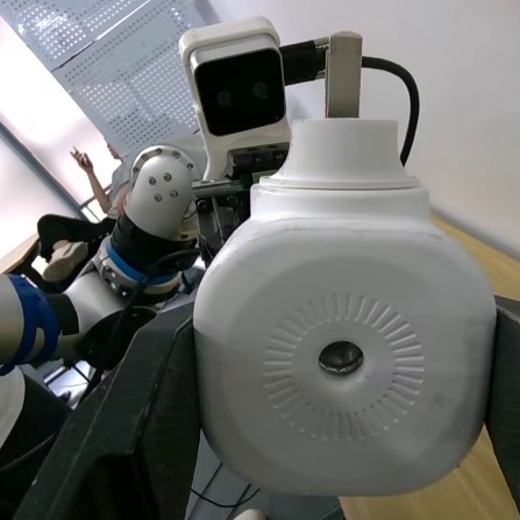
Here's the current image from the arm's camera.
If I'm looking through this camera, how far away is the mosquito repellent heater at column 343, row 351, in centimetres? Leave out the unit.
8.6
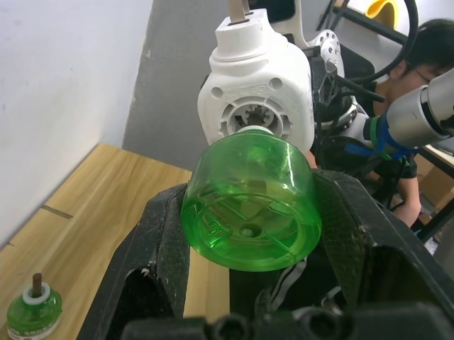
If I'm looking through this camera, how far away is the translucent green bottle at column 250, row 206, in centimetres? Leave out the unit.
8.6
